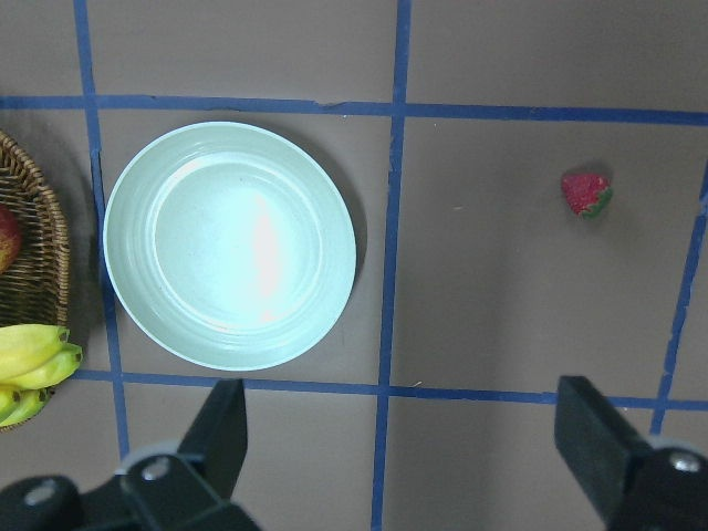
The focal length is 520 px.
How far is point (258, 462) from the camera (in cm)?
47.7
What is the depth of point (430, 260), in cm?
41.7
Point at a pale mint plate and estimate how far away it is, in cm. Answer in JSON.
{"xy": [229, 251], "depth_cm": 41.6}
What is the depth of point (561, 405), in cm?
14.1
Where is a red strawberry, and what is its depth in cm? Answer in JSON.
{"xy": [589, 193], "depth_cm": 37.0}
